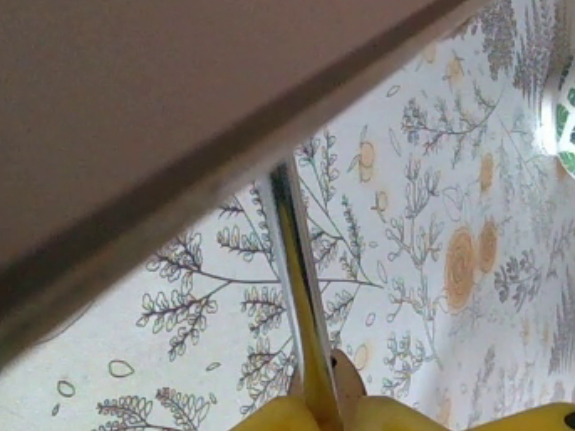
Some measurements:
Depth reading at the shackle at (302,277)?
A) 8.3 cm
B) 4.2 cm
Answer:
A) 8.3 cm
Check whether the distance from the camera to point (535,237) is below 100 cm.
A) No
B) Yes
Answer:
B) Yes
How far does point (359,324) sit from the shackle at (302,277)?
A) 7.8 cm
B) 27.1 cm
C) 50.7 cm
D) 14.5 cm
Answer:
D) 14.5 cm
what depth is point (299,274) at
A) 8.3 cm
B) 14.5 cm
Answer:
A) 8.3 cm
Nearer to camera: point (359,324), or point (433,244)?
A) point (359,324)
B) point (433,244)
Answer:
A) point (359,324)
